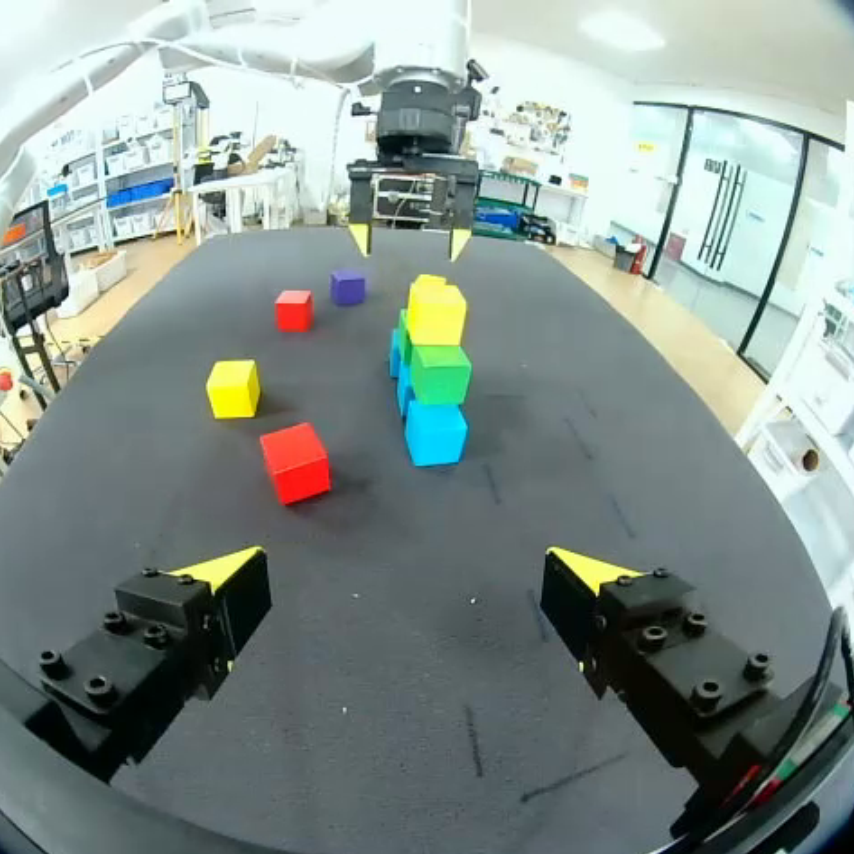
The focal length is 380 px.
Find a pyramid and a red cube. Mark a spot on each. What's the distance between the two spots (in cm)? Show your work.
Pyramid: at (436, 374), depth ≈ 22.1 cm
Red cube: at (295, 461), depth ≈ 19.1 cm
Offset in the image plane ≈ 8.8 cm
Depth offset = 22.1 - 19.1 = 3.0 cm
Distance = √(offset in the image plane² + depth offset²) = √(8.8² + 3.0²) = 9.3 cm
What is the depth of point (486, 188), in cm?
371.7
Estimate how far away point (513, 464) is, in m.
0.25
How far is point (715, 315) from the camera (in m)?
2.88
